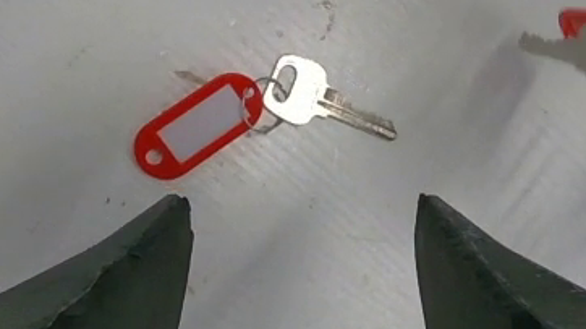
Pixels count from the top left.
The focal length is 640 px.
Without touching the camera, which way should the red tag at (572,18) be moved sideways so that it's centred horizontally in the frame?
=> left
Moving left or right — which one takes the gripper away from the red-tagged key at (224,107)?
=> right
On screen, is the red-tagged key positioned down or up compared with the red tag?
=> down
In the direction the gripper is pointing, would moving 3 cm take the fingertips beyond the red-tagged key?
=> no
